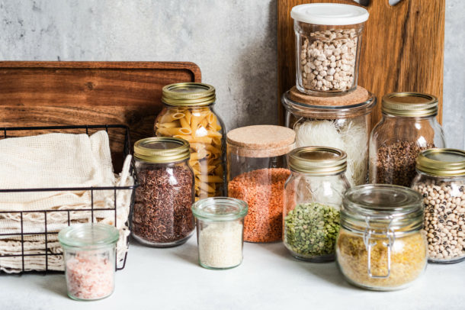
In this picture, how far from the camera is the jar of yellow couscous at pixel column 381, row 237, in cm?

108.0

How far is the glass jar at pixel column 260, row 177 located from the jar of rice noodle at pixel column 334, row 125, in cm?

12.9

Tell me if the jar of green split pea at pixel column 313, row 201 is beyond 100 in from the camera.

No

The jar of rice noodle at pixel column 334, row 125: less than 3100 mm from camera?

Yes

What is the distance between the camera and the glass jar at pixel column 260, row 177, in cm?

123.4

